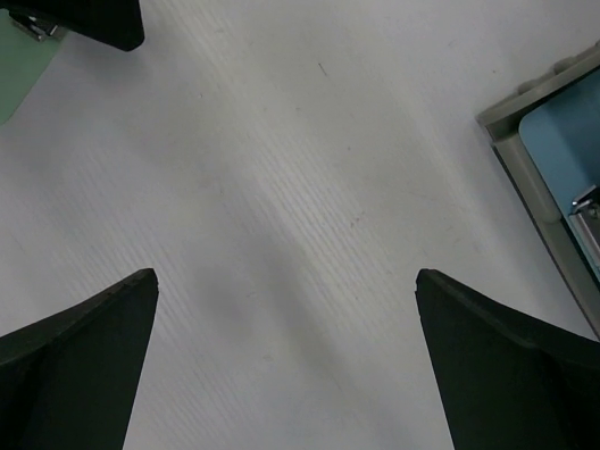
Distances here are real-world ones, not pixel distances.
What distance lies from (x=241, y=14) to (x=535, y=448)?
0.872 feet

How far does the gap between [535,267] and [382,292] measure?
0.106m

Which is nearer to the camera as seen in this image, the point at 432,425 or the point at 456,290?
the point at 456,290

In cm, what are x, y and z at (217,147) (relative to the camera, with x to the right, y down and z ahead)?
(-5.0, -4.7, 26.8)

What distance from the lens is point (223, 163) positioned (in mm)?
269

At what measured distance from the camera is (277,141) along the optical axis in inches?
10.76

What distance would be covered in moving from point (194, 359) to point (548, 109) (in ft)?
0.867

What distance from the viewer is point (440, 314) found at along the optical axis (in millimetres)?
129

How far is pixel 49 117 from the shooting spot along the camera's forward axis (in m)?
0.255

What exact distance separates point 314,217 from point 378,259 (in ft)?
0.160

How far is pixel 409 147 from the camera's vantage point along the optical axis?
0.285 m

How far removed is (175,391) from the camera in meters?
0.265

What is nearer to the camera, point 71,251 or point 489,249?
point 71,251

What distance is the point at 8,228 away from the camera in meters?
0.252

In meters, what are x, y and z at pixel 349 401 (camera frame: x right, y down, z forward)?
(0.031, 0.109, 0.280)

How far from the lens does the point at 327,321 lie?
0.278 meters

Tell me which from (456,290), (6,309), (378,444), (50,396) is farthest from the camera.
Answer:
(378,444)

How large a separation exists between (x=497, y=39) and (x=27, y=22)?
292mm

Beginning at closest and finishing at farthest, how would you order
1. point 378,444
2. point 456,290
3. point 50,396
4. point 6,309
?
1. point 50,396
2. point 456,290
3. point 6,309
4. point 378,444

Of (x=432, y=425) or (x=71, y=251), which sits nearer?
(x=71, y=251)

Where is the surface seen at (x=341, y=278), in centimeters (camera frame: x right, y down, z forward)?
(2.6, 3.3, 27.9)

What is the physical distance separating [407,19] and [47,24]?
8.64 inches

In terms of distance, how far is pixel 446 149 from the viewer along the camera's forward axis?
289mm
